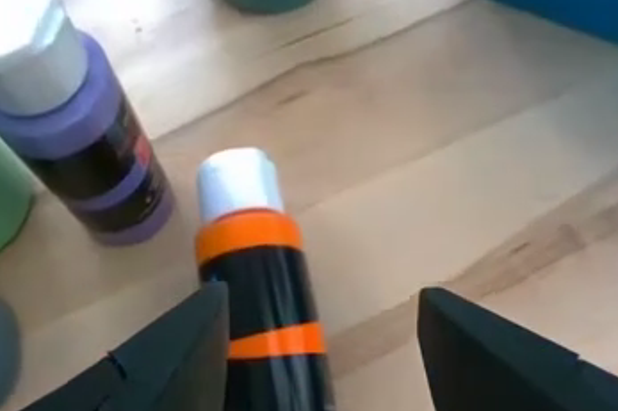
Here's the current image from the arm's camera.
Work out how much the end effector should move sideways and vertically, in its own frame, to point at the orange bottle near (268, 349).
1.1 centimeters left; 3.2 centimeters down.
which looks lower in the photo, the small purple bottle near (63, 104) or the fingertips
The fingertips.
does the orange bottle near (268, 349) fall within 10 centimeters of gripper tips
Yes.
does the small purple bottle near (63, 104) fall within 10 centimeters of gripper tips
Yes.
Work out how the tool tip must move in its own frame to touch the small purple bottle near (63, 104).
5.9 centimeters left; 3.2 centimeters up; 3.7 centimeters forward.
